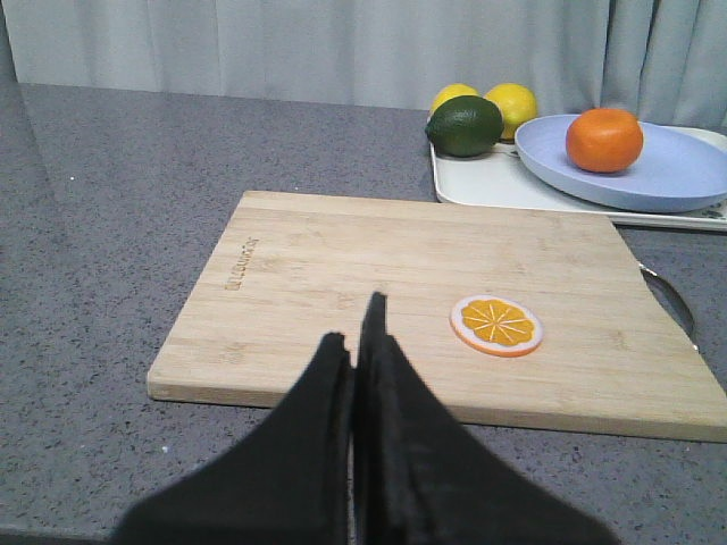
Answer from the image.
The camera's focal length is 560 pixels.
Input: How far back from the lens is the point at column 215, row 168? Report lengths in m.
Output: The point at column 215, row 168 sits about 0.59 metres away.
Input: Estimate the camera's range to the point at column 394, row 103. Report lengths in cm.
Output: I'd estimate 79 centimetres.
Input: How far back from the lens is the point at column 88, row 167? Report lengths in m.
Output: 0.57 metres or so.
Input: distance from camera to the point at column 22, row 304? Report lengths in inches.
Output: The point at column 22, row 304 sits about 15 inches away.
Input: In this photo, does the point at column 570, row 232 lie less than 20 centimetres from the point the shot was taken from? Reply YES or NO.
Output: NO
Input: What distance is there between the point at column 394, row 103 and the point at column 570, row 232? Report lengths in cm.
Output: My estimate is 40 centimetres.
